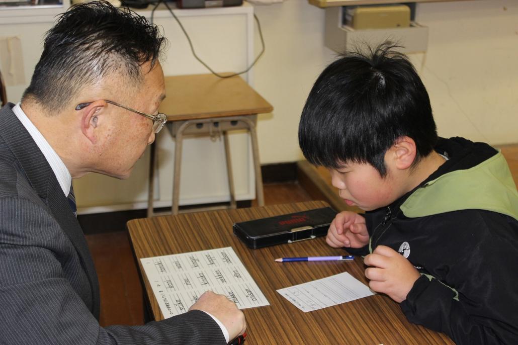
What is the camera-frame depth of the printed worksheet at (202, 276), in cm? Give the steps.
Edges: (140, 259), (269, 304)
Physical size parallel to the image plane ≈ 29.6 cm
Apparent size = √((269 - 140)² + (304 - 259)²) = 137 px
Focal length ≈ 600 px
Distance from the camera = focal length · physical size / apparent size = 600 · 29.6 / 137 = 129.6 cm
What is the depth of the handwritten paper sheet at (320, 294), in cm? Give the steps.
Edges: (277, 290), (374, 294)
Physical size parallel to the image plane ≈ 20.3 cm
Apparent size = √((374 - 277)² + (294 - 290)²) = 97 px
Distance from the camera = focal length · physical size / apparent size = 600 · 20.3 / 97 = 125.6 cm
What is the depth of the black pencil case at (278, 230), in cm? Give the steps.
Edges: (233, 232), (336, 214)
Physical size parallel to the image plane ≈ 25.8 cm
Apparent size = √((336 - 233)² + (232 - 214)²) = 105 px
Distance from the camera = focal length · physical size / apparent size = 600 · 25.8 / 105 = 147.4 cm
